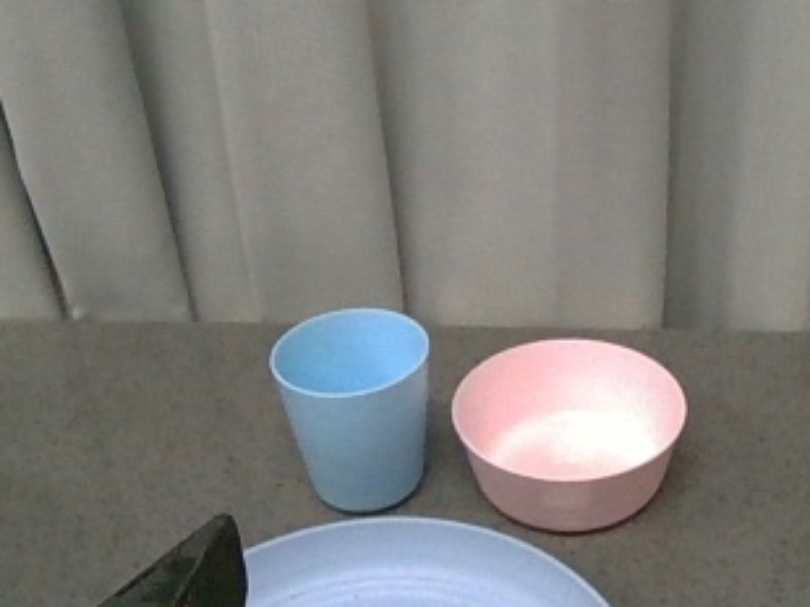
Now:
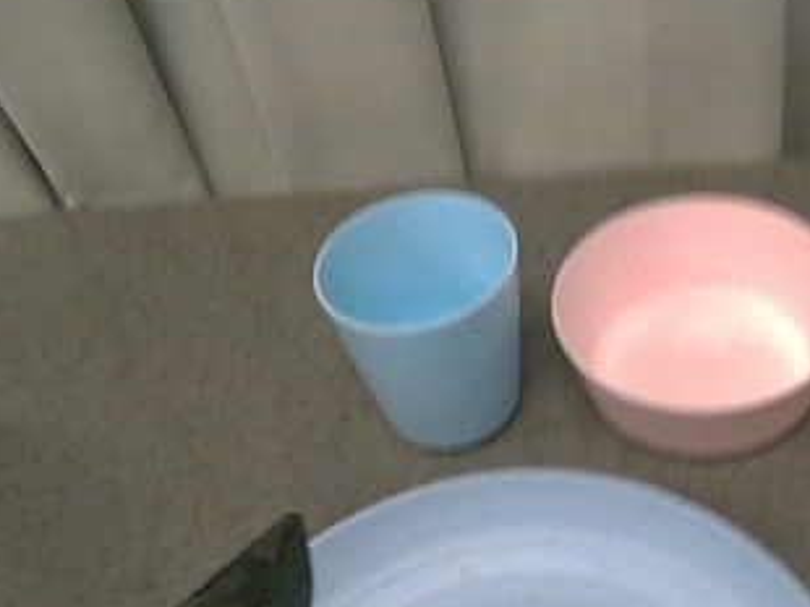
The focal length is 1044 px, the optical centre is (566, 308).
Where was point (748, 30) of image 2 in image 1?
[636, 221]
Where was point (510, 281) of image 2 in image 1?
[420, 372]
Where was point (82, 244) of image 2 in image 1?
[81, 344]
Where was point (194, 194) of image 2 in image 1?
[181, 317]
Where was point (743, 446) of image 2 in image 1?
[591, 521]
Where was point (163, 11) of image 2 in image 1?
[182, 164]
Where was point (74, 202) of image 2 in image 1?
[80, 314]
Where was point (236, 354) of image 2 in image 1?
[197, 434]
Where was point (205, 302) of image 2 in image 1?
[177, 394]
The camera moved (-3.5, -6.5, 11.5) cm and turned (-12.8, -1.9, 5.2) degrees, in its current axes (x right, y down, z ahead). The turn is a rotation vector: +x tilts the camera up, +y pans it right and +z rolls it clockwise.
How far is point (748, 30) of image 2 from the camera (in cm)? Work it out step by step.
In image 1: (636, 221)
Lens distortion: small
Without the rotation = (636, 221) rotated by (12.8, 1.9, -5.2) degrees = (655, -31)
Parallax in x = 655 − 748 = -93 px
Pixels from centre = 655 − 566 = 89 px
Depth = (focal length × move right − pixels from centre × move ahead) ÷ parallax = (1044 × (-3.5) − 89 × 11.5) ÷ (-93) = (-3654 − 1023.5) ÷ (-93) = -4677.5 ÷ (-93) = 50.3 cm
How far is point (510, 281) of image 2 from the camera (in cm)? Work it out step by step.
In image 1: (420, 372)
Lens distortion: small
Without the rotation = (420, 372) rotated by (12.8, 1.9, -5.2) degrees = (450, 149)
Parallax in y = 149 − 281 = -132 px
Pixels from centre = 149 − 308 = -159 px
Depth = (focal length × move down − pixels from centre × move ahead) ÷ parallax = (1044 × (-6.5) − (-159) × 11.5) ÷ (-132) = (-6786 − (-1828.5)) ÷ (-132) = -4957.5 ÷ (-132) = 37.6 cm
